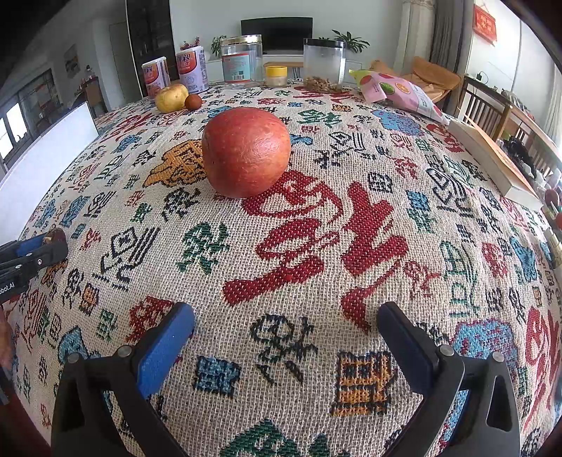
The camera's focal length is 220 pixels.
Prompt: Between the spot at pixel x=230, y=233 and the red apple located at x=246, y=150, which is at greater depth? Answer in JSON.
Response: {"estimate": "spot at pixel x=230, y=233"}

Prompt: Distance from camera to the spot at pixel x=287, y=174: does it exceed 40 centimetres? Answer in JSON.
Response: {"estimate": false}

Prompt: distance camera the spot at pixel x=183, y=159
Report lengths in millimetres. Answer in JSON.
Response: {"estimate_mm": 201}

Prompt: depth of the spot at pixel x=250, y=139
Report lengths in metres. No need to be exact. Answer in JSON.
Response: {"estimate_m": 0.11}

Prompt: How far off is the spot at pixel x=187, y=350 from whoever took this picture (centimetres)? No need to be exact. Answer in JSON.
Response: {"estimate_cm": 10}

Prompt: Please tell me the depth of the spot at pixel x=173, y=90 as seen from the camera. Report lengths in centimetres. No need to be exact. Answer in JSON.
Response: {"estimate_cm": 28}

